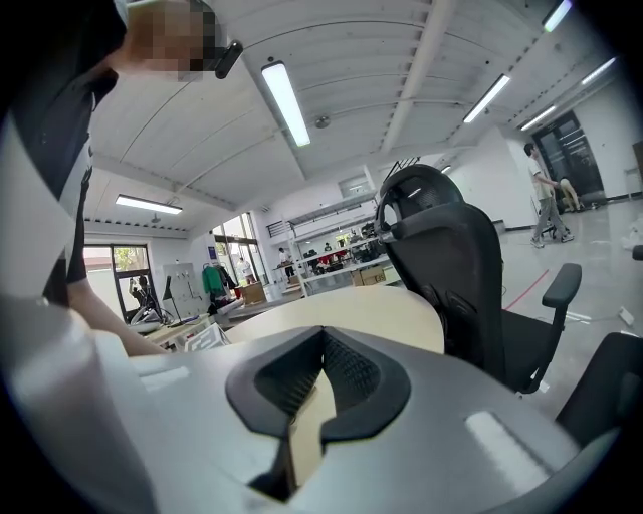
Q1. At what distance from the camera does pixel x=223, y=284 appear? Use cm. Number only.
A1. 412.6

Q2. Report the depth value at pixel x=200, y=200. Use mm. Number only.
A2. 2263

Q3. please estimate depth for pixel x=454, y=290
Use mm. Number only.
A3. 302

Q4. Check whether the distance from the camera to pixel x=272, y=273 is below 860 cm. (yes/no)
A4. yes

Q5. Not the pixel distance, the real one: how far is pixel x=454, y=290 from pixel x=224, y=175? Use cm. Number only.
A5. 319.4

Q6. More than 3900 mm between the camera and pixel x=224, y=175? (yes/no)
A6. no

